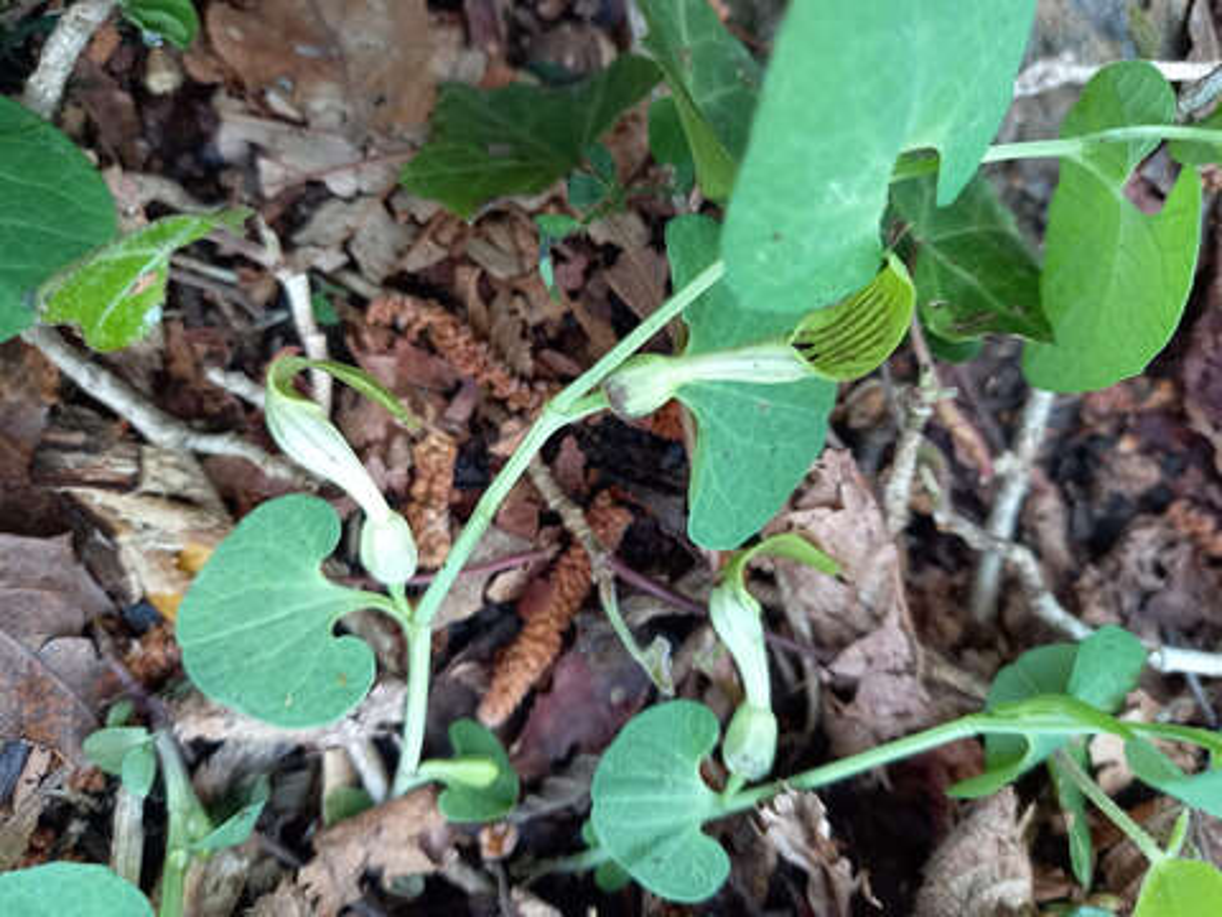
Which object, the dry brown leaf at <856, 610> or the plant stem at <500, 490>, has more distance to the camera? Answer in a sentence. The dry brown leaf, it's more distant.
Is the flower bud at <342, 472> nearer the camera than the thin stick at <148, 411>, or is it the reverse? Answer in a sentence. The closer one is the flower bud.
